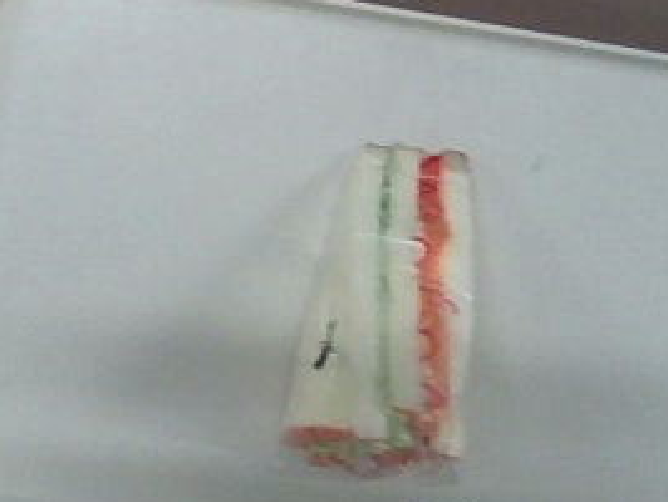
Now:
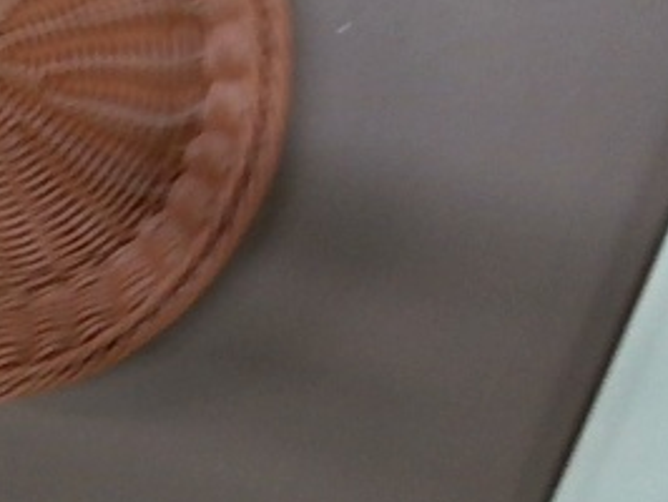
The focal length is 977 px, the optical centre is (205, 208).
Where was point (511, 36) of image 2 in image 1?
out of view
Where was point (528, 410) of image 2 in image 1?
out of view
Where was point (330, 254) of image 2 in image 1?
out of view
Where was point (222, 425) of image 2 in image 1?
out of view
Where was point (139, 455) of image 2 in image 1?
out of view
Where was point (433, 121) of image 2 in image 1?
out of view
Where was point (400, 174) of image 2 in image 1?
out of view
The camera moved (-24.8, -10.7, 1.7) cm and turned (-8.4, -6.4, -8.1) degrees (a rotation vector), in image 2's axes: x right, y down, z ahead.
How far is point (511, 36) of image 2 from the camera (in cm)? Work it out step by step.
Match in image 1: out of view, so can't triangulate
Estimated depth ≈ 41.0 cm
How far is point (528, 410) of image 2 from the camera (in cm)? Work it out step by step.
Match in image 1: out of view, so can't triangulate
Estimated depth ≈ 44.2 cm
